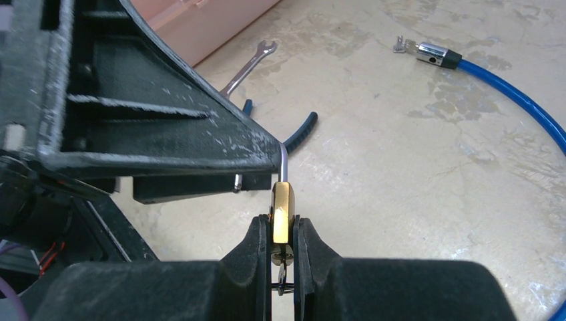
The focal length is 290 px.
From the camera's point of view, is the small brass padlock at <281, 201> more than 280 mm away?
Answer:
No.
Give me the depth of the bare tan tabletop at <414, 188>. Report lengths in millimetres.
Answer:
352 mm.
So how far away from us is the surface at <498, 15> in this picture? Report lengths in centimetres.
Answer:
47 cm.
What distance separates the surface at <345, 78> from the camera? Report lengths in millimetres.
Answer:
457 mm.
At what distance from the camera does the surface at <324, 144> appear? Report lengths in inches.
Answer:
16 in.
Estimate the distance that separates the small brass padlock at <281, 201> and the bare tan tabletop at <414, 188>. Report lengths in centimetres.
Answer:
27 cm.
